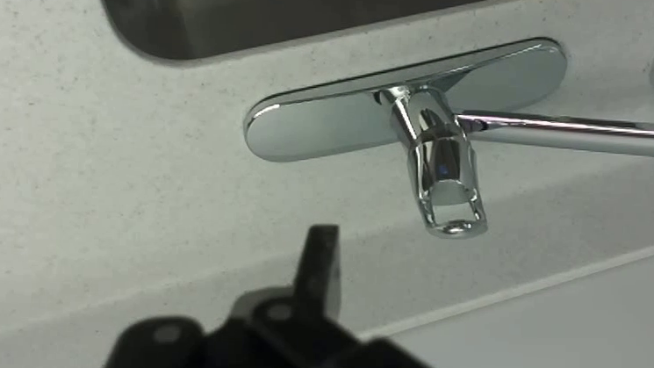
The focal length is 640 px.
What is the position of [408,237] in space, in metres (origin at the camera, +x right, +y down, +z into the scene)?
(0.074, 0.048, 0.575)

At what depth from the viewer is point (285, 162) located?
1.651 ft

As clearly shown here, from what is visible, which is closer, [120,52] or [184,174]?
[120,52]

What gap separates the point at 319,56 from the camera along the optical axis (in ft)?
1.462

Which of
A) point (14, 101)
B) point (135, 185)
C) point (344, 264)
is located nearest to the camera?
point (14, 101)

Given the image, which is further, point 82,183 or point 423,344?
point 423,344

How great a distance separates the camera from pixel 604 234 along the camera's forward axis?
559 mm

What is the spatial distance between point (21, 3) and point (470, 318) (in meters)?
0.386

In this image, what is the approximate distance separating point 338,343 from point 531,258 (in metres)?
0.478

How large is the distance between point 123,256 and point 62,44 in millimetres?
191

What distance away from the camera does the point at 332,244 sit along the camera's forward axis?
0.142 m

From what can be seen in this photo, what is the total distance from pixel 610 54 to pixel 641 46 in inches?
1.15

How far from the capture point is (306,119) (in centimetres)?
46.8

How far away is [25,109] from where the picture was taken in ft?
1.386

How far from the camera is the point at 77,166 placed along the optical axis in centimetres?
46.1

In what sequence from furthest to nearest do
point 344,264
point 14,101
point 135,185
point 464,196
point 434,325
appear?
1. point 344,264
2. point 434,325
3. point 135,185
4. point 14,101
5. point 464,196

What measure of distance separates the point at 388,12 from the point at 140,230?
253 millimetres

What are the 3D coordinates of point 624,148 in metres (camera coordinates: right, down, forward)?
(0.200, -0.023, 0.416)

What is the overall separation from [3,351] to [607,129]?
48.6 centimetres

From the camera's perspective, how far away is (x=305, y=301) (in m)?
0.121

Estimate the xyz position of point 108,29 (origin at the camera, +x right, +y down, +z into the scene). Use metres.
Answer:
(-0.130, -0.093, 0.397)

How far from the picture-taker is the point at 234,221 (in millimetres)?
533
